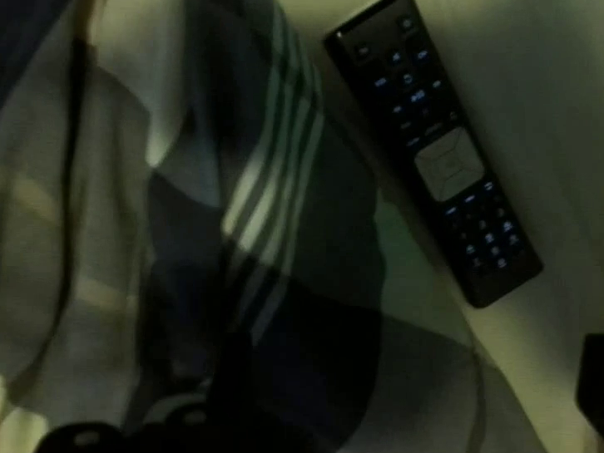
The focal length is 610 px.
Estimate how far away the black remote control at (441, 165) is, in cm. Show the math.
True size ≈ 18.5 cm
Edge pixels: (364, 10), (505, 294)
Size in the image = √((505 − 364)² + (294 − 10)²) = 317 px
Depth = focal length × true size / size in the image = 610 × 18.5 / 317 = 35.6 cm
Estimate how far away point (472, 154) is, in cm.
34.8
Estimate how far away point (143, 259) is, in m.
0.247
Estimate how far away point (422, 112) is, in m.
0.334
